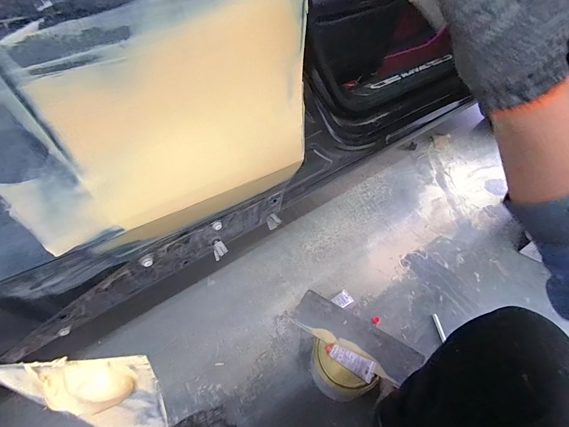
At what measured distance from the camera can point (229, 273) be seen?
3.110 feet

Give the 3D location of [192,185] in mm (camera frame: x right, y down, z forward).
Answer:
(-134, -41, 410)

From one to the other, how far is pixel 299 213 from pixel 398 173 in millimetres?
507

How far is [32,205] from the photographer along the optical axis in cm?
27.8

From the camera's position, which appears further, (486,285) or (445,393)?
(486,285)

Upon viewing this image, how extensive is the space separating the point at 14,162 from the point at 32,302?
0.686ft

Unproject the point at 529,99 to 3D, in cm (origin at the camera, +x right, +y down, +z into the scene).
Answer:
(17.3, -8.0, 19.8)

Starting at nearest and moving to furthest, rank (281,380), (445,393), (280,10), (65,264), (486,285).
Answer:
(280,10)
(65,264)
(445,393)
(281,380)
(486,285)

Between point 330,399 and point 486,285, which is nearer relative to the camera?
point 330,399

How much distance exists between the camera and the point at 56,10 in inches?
7.85

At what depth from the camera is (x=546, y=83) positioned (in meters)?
0.19

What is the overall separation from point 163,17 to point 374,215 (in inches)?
38.60

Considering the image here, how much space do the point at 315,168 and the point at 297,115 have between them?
0.842ft

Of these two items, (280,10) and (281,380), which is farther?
(281,380)

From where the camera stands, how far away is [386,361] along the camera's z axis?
643 mm

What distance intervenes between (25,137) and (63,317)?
317 mm

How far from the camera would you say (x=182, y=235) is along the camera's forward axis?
1.585 ft

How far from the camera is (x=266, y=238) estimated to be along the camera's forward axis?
1036 millimetres

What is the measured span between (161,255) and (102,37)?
34.2 centimetres

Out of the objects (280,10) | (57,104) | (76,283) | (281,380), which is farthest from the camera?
(281,380)

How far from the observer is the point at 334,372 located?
64.3 cm

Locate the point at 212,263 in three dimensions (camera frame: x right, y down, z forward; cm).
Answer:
(-24.6, 17.0, 95.9)

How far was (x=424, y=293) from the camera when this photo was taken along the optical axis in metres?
0.89
